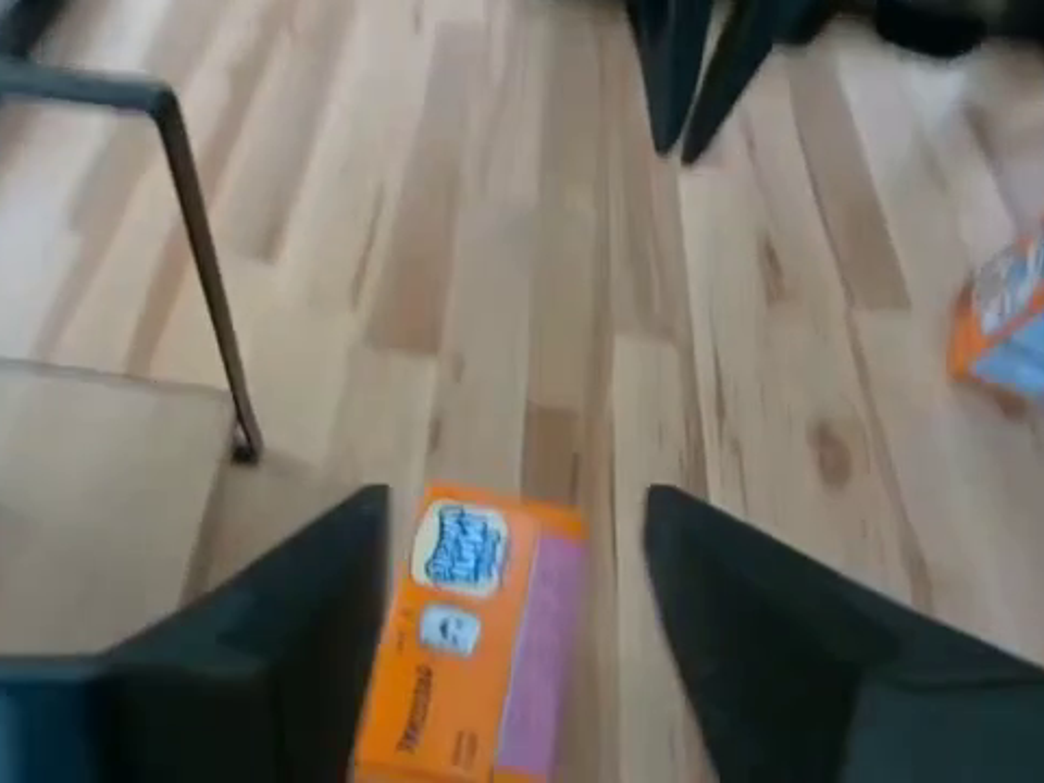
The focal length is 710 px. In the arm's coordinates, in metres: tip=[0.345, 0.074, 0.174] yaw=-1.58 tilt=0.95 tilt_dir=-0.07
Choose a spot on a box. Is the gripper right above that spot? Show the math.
Box: at (470, 631)
Where the gripper would land: (489, 636)
Offset right in the picture ~ -0.004 m
Offset up in the picture ~ 0.001 m
Picture right, in the arm's axes = (cos(yaw), sin(yaw)) = (cos(-1.58), sin(-1.58)) = (-0.009, -1.000)
Picture up, in the arm's axes = (-sin(yaw), cos(yaw)) = (1.000, -0.009)
Move = offset right * picture right + offset up * picture up = -0.004 * (-0.009, -1.000) + 0.001 * (1.000, -0.009) = (0.001, 0.004) m
Goal = tip + move = (0.345, 0.074) + (0.001, 0.004) = (0.346, 0.078) m
Distance to move = sqrt(0.001**2 + 0.004**2) = 0.004 m
Lined up (within 0.02 m)? 0.004 < 0.02, so yes
